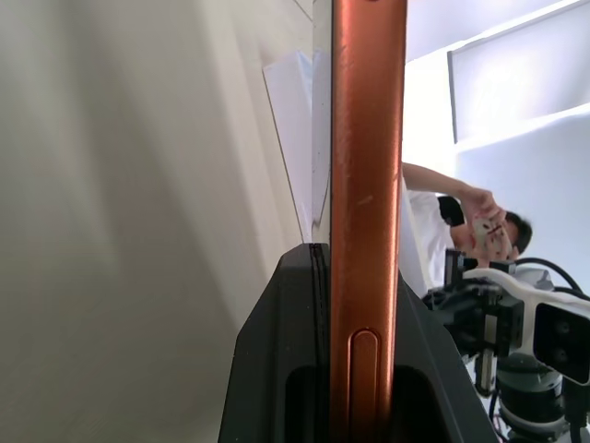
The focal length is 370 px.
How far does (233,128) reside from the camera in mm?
160

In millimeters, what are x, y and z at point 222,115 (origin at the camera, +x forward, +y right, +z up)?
(153, -31, 45)

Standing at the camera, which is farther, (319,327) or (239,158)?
(239,158)

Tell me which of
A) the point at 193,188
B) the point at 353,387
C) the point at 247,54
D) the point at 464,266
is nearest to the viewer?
the point at 353,387

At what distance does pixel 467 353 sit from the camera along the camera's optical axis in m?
0.258

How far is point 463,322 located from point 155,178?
0.230 metres

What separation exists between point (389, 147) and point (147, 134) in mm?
83

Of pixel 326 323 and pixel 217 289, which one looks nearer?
pixel 326 323

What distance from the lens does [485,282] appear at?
259 mm

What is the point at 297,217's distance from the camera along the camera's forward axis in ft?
0.671

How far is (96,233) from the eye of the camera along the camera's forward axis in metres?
0.087

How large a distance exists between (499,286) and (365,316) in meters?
0.240

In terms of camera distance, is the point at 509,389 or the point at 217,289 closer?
the point at 217,289

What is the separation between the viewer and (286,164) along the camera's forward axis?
20.5 centimetres

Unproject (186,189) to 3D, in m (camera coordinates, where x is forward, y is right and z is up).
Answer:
(0.121, -0.036, 0.011)

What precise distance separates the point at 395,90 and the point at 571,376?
0.250m

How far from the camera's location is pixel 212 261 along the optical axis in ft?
0.402

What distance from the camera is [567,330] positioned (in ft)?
0.718

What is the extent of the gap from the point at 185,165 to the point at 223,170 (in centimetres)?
2.3

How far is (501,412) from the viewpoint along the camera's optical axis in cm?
32.5

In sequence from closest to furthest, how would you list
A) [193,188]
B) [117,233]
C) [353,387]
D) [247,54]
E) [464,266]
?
1. [353,387]
2. [117,233]
3. [193,188]
4. [247,54]
5. [464,266]

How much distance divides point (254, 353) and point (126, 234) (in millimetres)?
52

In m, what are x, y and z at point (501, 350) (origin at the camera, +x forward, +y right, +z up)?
(0.242, 0.139, -0.086)
